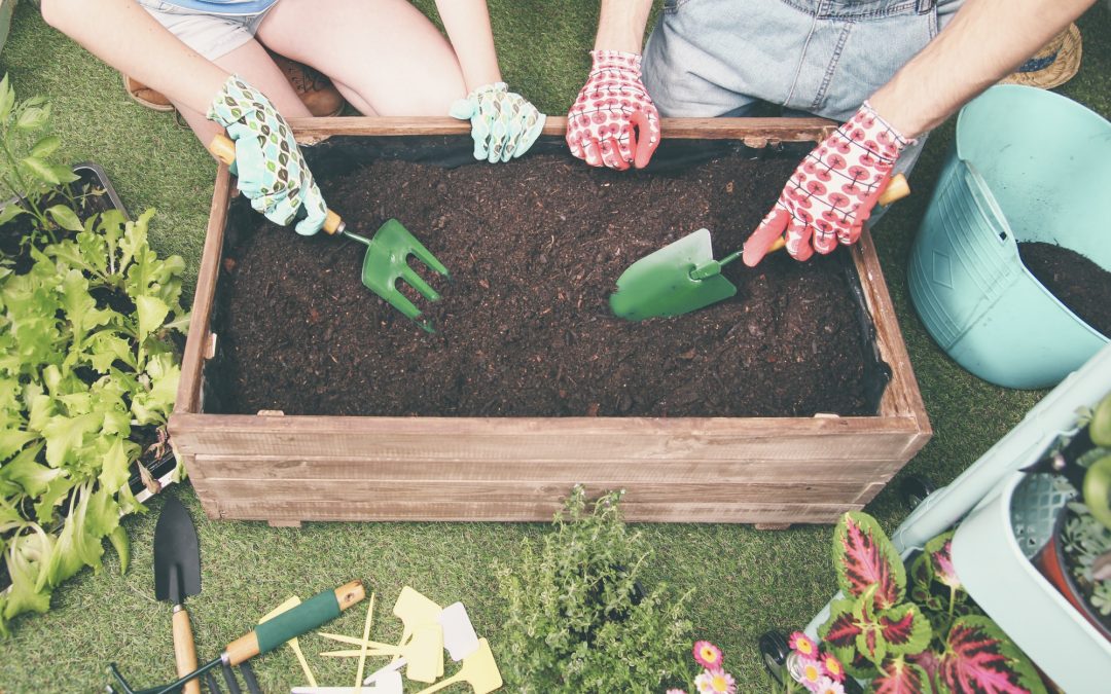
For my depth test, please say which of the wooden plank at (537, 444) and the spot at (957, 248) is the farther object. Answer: The spot at (957, 248).
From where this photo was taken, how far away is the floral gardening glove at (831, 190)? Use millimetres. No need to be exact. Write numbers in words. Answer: One thousand forty-eight millimetres.
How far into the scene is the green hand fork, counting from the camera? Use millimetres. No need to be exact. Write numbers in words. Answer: One thousand seventy-seven millimetres.
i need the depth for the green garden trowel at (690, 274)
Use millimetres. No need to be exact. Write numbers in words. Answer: One thousand seventy-eight millimetres.
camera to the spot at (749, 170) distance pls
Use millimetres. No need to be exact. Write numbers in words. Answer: One thousand one hundred seventy-two millimetres.
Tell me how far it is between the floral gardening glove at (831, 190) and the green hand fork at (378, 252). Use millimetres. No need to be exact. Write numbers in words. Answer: Four hundred seventy-seven millimetres.
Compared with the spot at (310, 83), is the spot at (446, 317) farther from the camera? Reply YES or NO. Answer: NO.
